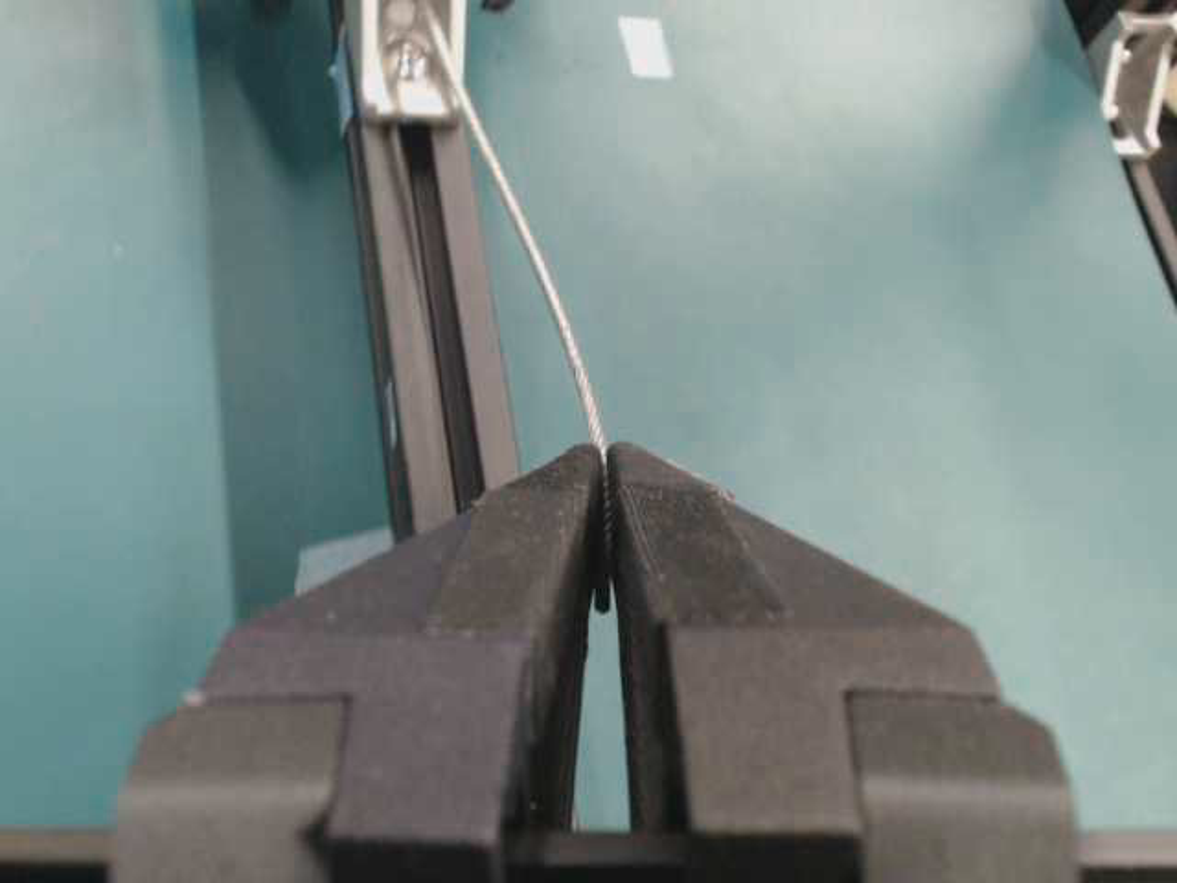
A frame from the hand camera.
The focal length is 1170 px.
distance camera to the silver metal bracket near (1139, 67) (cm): 32
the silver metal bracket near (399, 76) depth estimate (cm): 22
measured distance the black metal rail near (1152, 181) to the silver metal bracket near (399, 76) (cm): 22
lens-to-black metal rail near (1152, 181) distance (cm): 32
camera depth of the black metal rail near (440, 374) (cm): 20
